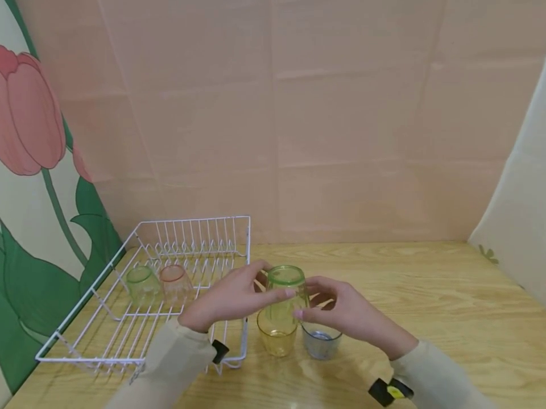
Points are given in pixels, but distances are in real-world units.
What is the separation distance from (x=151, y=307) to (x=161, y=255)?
0.202 meters

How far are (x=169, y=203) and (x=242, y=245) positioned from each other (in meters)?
0.248

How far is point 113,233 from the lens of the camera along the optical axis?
0.770 metres

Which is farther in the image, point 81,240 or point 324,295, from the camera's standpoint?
point 81,240

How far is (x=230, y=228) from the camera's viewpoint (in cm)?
78.6

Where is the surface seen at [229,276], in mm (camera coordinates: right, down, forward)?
(-60, 111, 373)

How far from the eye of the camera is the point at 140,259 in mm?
783

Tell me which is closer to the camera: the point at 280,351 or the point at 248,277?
the point at 248,277

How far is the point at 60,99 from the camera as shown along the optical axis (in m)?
0.575

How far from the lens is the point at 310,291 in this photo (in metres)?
0.456

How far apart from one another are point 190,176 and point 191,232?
197 millimetres

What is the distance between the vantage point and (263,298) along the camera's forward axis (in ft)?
1.174

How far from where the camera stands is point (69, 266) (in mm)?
576

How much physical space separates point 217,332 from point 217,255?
0.853ft

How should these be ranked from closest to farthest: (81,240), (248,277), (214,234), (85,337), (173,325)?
1. (173,325)
2. (248,277)
3. (85,337)
4. (81,240)
5. (214,234)

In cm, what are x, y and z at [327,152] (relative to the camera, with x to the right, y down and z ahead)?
(12.8, -13.7, 66.7)

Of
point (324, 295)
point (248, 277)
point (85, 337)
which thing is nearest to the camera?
point (248, 277)

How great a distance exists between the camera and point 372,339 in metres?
0.359

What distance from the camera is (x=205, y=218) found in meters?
0.772

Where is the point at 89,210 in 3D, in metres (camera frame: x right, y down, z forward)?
(-0.487, 0.018, 0.668)

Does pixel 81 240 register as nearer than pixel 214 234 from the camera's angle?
Yes

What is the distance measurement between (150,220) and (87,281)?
23.5 cm

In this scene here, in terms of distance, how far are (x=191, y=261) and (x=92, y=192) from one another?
345 mm
